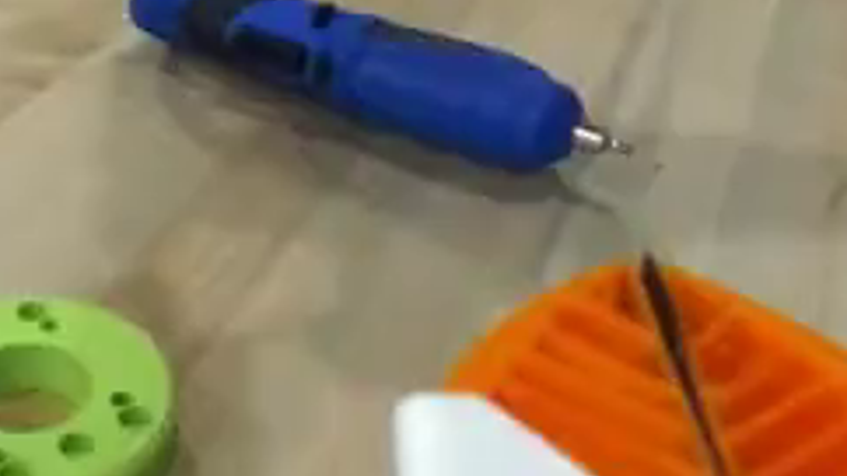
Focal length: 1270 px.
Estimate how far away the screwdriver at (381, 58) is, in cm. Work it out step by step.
True span ≈ 4.4 cm
Edge pixels: (360, 122), (393, 22)
Apparent span = sqrt((393 - 360)^2 + (122 - 22)^2) = 105 px
Distance = focal length * true span / apparent span = 1270 * 4.4 / 105 = 53.2 cm
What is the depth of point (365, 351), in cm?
43.3
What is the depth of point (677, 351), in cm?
14.2
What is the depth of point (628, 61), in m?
0.628
